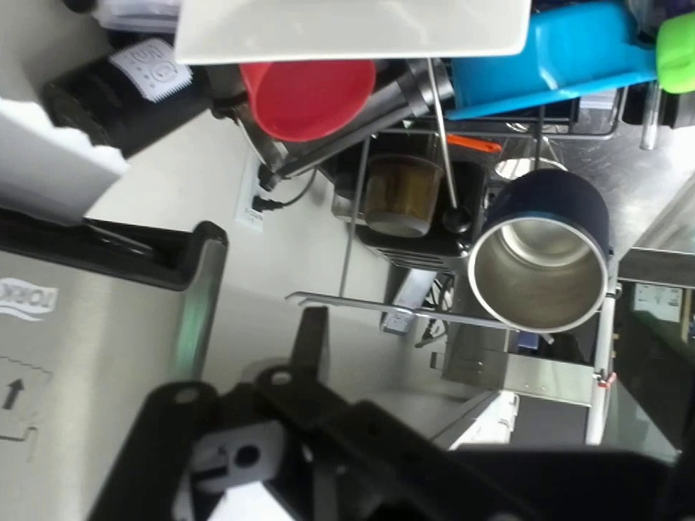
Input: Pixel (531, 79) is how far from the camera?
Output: 11.2 inches
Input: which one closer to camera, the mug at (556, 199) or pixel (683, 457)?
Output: Pixel (683, 457)
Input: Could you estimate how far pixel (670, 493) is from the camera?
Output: 2.8 inches
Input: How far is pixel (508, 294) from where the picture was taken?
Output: 15.6 inches
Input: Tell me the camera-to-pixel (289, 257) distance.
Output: 34.1 inches
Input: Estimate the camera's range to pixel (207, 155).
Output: 25.6 inches
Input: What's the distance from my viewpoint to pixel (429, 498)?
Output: 2.8 inches
